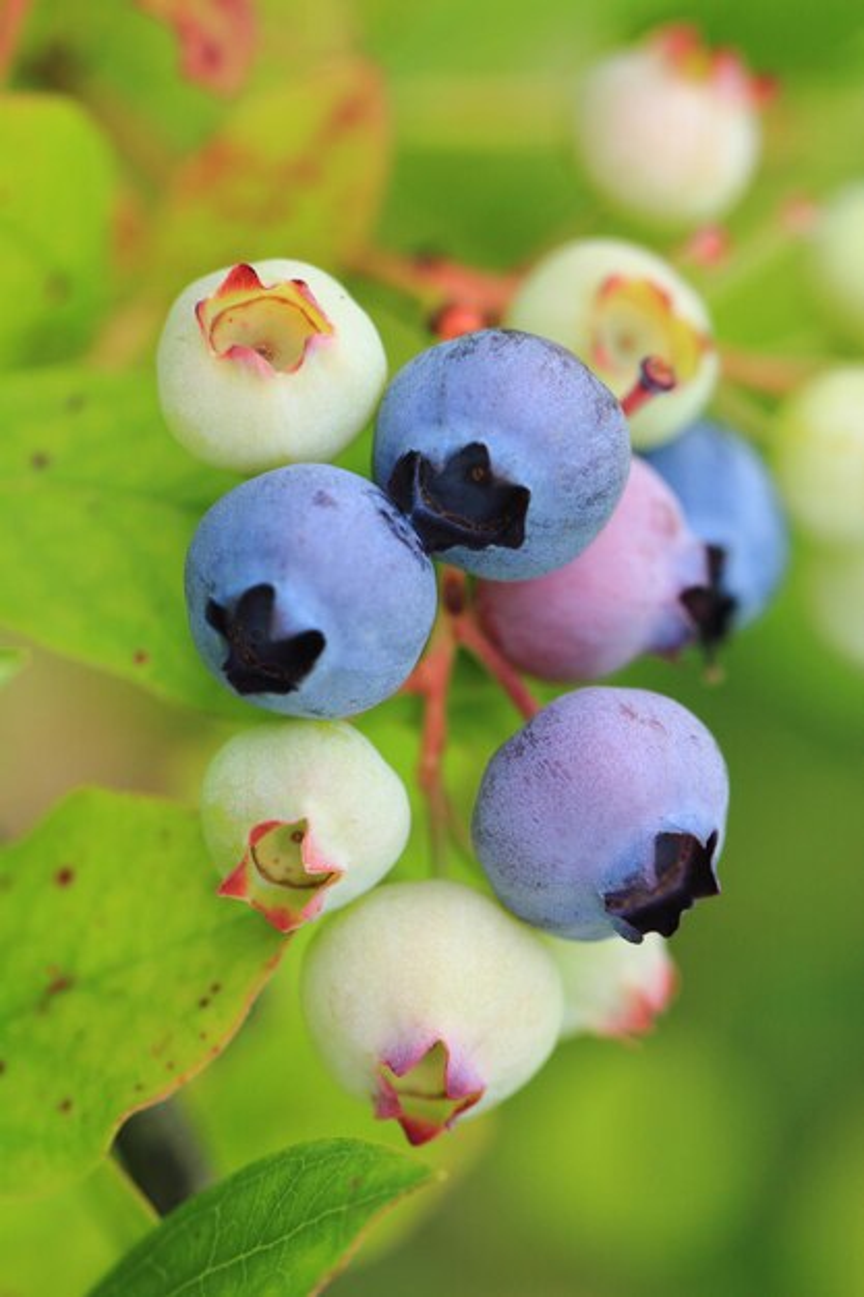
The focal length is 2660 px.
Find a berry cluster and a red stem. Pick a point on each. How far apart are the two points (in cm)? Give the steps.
Berry cluster: pixel (533, 608), depth ≈ 15.2 cm
Red stem: pixel (438, 695), depth ≈ 15.5 cm
Gap across the image ≈ 0.7 cm
Depth gap = 15.5 - 15.2 = 0.3 cm
Distance = sqrt(gap across the image^2 + depth gap^2) = sqrt(0.7^2 + 0.3^2) = 0.8 cm
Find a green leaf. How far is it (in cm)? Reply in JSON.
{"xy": [270, 1223], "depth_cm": 14.0}
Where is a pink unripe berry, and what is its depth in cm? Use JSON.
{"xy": [610, 593], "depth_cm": 15.1}
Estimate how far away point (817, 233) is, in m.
0.189
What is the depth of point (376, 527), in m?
0.133
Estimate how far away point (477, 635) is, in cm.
15.7
